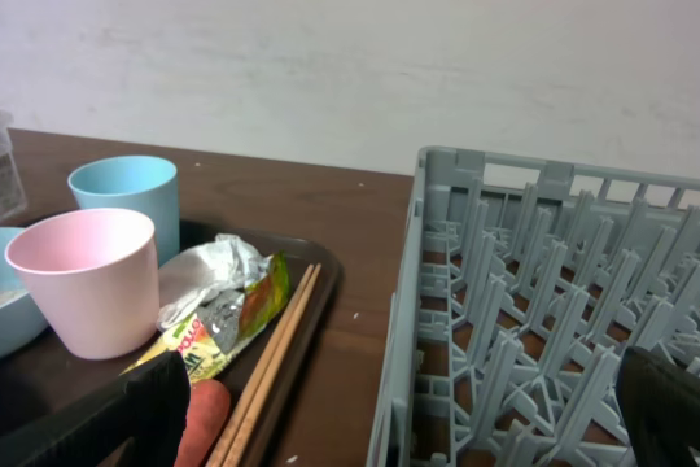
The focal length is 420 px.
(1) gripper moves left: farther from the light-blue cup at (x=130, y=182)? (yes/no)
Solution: No
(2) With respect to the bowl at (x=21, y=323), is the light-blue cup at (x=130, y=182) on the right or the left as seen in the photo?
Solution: right
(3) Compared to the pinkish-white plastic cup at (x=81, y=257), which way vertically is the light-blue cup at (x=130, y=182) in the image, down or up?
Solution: up
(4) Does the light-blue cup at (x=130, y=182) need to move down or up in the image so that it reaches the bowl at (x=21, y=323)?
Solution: down
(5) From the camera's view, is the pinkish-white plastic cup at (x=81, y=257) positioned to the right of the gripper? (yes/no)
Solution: No
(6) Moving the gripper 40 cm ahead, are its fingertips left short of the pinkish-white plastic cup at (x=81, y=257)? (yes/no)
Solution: No
